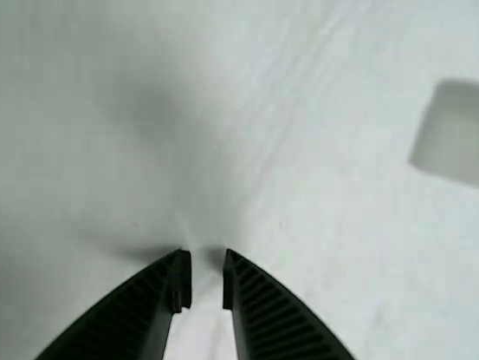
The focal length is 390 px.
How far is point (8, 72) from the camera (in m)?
0.131
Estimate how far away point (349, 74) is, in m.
0.143
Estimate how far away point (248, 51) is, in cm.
13.8
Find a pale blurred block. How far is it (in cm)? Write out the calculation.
Location: (452, 143)
Opposite edges: (446, 177), (472, 82)
Apparent size = √((472 - 446)² + (177 - 82)²) = 98 px
Actual size ≈ 3.7 cm
Distance = focal length × actual size / apparent size = 390 × 3.7 / 98 = 14.7 cm
